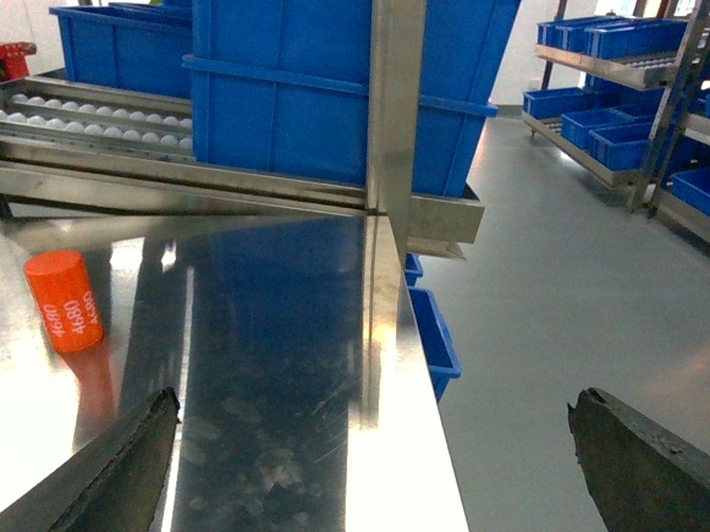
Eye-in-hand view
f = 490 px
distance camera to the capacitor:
0.424 meters
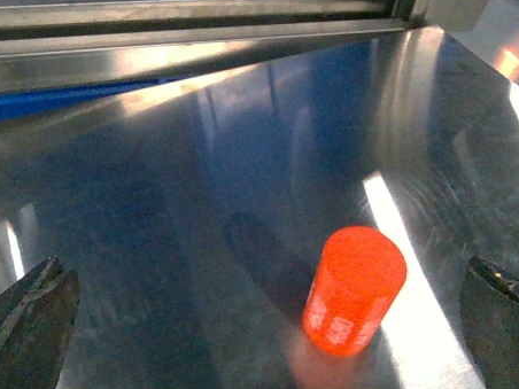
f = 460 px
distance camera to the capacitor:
0.246 meters
